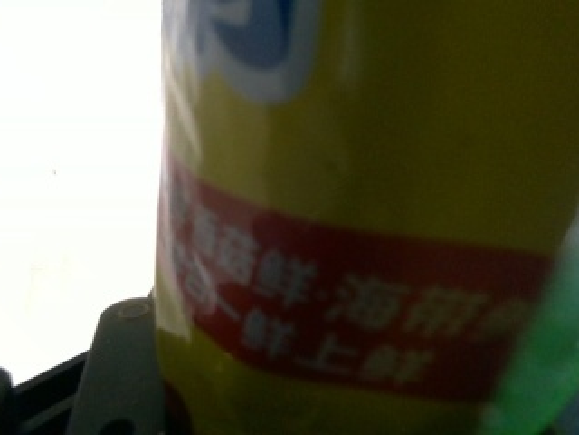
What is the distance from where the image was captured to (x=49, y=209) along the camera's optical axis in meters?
0.186

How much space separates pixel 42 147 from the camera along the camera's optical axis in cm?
17.7

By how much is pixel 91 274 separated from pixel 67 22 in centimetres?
13.1

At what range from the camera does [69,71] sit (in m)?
0.186

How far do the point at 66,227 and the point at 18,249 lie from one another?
0.028 metres

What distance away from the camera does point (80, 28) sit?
0.190 m

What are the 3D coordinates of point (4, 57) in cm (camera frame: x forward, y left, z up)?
(15.3, 11.6, 6.5)

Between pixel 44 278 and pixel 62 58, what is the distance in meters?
0.107

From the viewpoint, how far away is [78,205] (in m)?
0.203

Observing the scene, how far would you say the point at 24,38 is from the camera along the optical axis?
160mm

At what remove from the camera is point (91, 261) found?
0.217 metres

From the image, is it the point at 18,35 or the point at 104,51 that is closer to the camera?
the point at 18,35

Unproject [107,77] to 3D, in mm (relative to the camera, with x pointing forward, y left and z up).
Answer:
(212, 101, 78)

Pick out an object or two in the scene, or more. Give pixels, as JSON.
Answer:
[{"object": "red band", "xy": [371, 267]}]

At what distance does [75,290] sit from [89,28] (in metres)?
0.139

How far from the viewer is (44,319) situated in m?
0.191
